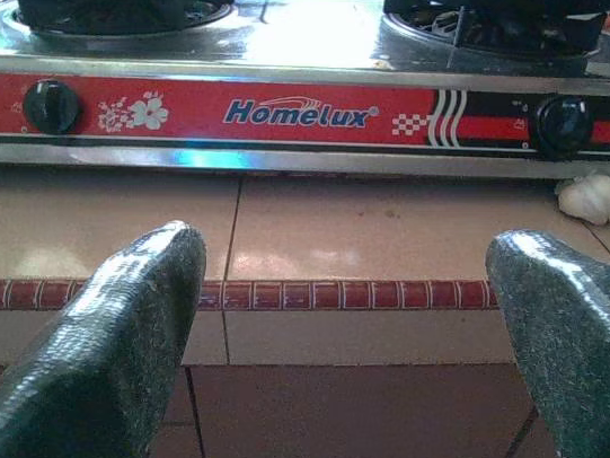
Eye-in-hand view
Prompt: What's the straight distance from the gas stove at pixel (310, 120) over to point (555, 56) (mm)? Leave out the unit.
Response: 246

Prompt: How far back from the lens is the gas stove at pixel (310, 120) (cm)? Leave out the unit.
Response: 36.4

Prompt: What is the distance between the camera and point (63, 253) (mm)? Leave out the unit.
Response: 329

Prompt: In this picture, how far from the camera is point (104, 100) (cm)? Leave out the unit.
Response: 35.7

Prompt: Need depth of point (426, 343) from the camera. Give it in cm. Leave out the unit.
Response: 34.2

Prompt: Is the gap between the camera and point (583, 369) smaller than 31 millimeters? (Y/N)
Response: N.

